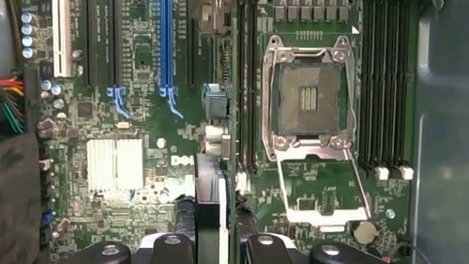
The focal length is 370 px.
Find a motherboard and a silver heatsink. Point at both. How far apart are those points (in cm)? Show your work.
Motherboard: at (120, 55), depth ≈ 29.6 cm
Silver heatsink: at (114, 163), depth ≈ 29.6 cm
Offset in the image plane ≈ 8.7 cm
Depth offset = 29.6 − 29.6 = 0.0 cm
Straight-line distance = √(offset in the image plane² + depth offset²) = √(8.7² + 0.0²) = 8.7 cm
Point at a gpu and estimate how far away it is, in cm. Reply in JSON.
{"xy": [213, 228], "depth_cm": 13.1}
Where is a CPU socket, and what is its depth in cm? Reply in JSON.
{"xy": [307, 94], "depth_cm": 30.1}
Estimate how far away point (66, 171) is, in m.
0.302
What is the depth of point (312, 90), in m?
0.302
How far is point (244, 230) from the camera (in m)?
0.123
